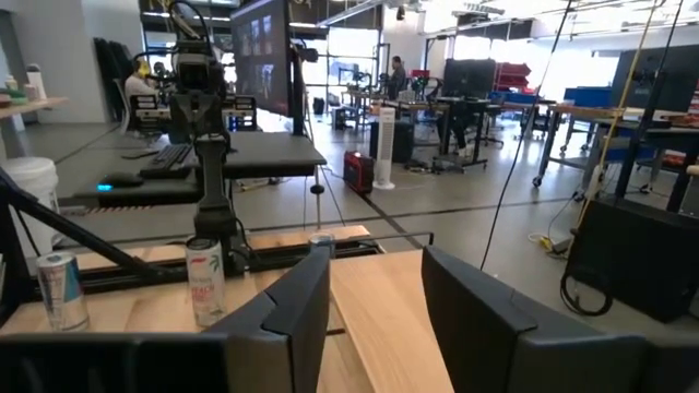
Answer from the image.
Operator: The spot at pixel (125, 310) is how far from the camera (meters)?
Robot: 0.66
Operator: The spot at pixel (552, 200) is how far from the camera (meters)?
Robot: 3.79
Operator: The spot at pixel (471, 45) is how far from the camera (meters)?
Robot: 5.52
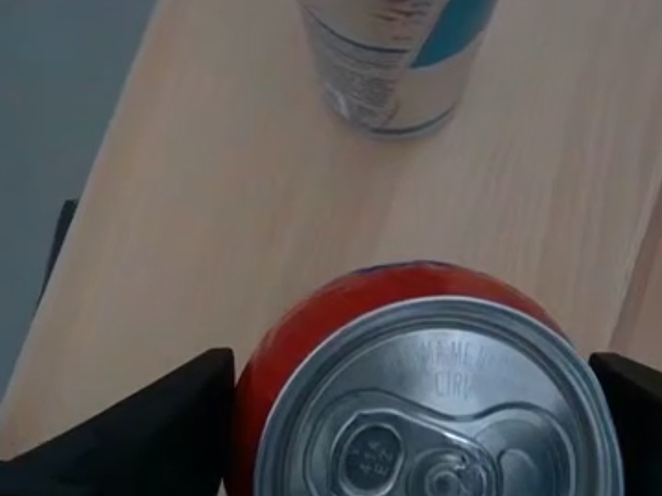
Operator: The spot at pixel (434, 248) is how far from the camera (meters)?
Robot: 0.21
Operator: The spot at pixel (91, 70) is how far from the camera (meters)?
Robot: 1.29
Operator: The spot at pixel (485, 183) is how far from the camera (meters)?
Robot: 0.21
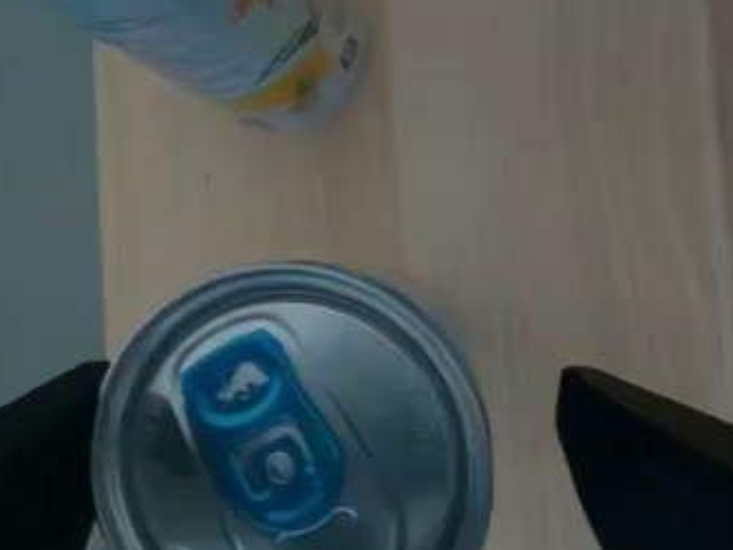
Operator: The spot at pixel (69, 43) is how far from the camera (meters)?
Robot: 1.38
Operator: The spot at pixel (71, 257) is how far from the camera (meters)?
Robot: 1.36
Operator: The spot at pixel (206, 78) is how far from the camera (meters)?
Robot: 0.17
